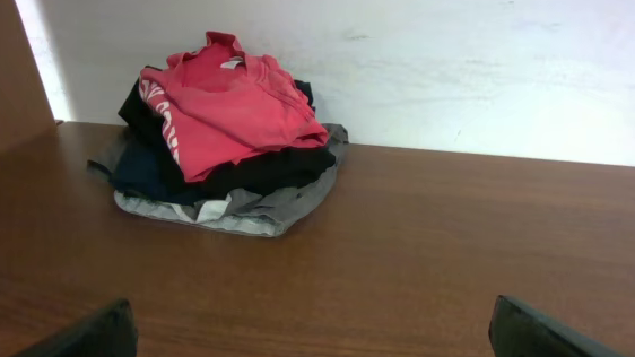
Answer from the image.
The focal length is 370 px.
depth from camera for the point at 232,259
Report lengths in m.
Approximately 0.37 m.
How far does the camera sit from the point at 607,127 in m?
Approximately 0.56 m.
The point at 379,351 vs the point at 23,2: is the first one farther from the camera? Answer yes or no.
No.
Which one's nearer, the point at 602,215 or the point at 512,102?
The point at 602,215.
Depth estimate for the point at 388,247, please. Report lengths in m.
Approximately 0.39 m.
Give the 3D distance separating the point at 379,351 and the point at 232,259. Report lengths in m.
Approximately 0.17 m.
